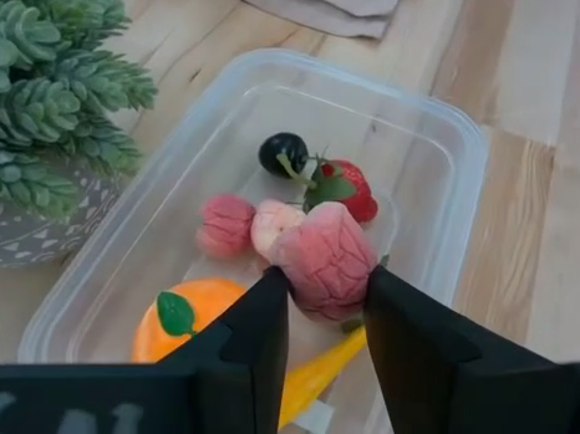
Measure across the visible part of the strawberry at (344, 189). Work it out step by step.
True size ≈ 2.9 cm
Edge pixels: (310, 182), (371, 195)
Size in the image = √((371 − 310)² + (195 − 182)²) = 62 px
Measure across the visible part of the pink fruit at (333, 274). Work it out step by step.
True size ≈ 2.7 cm
Edge pixels: (303, 220), (355, 313)
Size in the image = √((355 − 303)² + (313 − 220)²) = 107 px
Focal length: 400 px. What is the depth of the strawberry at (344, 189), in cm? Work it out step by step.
Depth = focal length × true size ÷ size in the image = 400 × 2.9 ÷ 62 = 18.7 cm
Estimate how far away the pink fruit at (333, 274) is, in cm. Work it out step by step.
Depth = focal length × true size ÷ size in the image = 400 × 2.7 ÷ 107 = 10.1 cm
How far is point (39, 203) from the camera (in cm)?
12.7
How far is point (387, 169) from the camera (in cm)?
22.6
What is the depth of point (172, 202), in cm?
21.4
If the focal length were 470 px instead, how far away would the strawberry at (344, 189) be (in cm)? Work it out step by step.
Depth = focal length × true size ÷ size in the image = 470 × 2.9 ÷ 62 = 22.0 cm
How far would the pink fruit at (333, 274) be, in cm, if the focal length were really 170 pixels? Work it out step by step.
Depth = focal length × true size ÷ size in the image = 170 × 2.7 ÷ 107 = 4.3 cm
